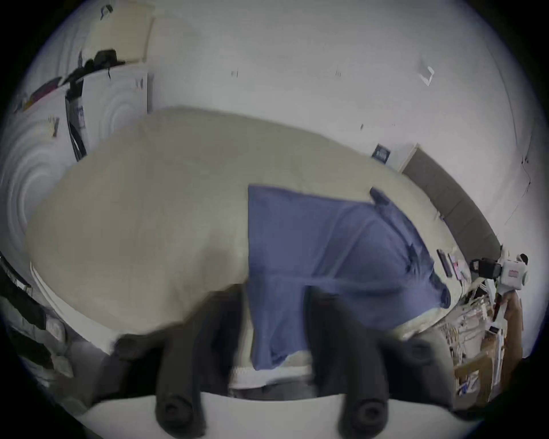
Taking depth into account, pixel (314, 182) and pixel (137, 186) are 507mm apart.
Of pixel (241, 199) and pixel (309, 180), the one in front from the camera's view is pixel (241, 199).
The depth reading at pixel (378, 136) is 1046mm.
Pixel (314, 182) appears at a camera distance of 503mm.
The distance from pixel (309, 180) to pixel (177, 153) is 429mm.
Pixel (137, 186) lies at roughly 299mm from the camera.
